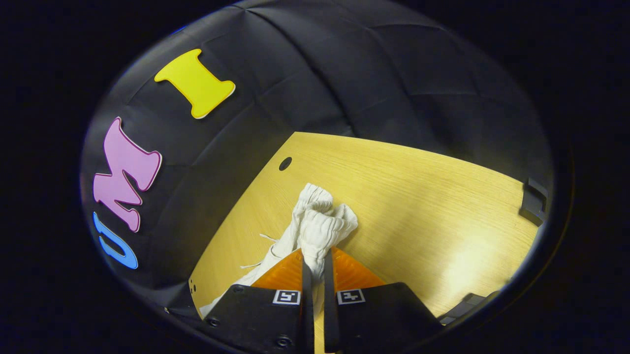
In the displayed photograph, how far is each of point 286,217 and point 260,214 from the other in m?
0.107

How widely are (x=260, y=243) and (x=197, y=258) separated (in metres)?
0.505

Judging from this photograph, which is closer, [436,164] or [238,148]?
[436,164]

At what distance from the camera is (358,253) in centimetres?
16.1

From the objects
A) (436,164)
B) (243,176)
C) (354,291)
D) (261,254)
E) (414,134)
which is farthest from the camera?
(243,176)

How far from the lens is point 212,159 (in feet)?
1.443

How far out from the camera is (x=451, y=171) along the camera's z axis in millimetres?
137

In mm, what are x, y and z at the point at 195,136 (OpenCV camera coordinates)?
(-380, -158, 369)

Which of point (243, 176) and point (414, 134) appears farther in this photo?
point (243, 176)

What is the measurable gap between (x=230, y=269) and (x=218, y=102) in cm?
53.5

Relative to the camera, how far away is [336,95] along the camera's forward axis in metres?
0.448

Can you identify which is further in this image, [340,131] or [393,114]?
[340,131]

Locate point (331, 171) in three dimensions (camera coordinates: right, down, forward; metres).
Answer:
(0.028, -0.020, 0.290)

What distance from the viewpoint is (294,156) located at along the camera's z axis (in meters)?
0.435

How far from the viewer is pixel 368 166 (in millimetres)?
237

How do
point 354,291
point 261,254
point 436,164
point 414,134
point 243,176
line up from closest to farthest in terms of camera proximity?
1. point 354,291
2. point 436,164
3. point 261,254
4. point 414,134
5. point 243,176

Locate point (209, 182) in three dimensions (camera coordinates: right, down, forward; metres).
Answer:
(-0.369, 0.005, 0.458)

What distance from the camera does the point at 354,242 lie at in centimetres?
17.3

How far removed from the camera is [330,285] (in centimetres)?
7.5

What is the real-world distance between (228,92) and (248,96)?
73mm

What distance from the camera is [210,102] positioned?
1.121 feet

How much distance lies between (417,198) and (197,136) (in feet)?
1.864

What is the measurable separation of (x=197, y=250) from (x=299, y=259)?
0.663m
